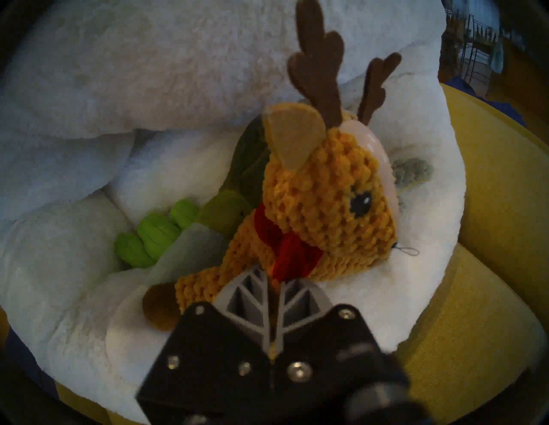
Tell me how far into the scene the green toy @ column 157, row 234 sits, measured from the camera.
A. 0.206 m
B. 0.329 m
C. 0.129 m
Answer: A
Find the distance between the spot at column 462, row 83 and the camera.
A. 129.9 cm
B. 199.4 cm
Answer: B
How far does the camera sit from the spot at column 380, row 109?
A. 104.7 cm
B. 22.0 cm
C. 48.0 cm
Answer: B
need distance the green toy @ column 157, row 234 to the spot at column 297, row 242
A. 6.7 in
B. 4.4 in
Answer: A
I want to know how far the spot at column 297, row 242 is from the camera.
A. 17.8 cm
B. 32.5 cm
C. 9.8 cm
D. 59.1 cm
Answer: C
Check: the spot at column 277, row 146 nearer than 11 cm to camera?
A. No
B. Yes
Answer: B
